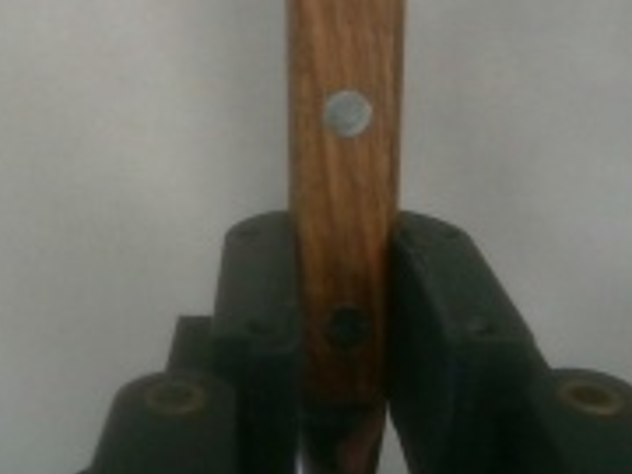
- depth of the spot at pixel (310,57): 79mm
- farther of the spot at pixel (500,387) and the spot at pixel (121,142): The spot at pixel (121,142)
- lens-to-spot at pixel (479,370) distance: 69mm
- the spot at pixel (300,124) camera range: 81mm
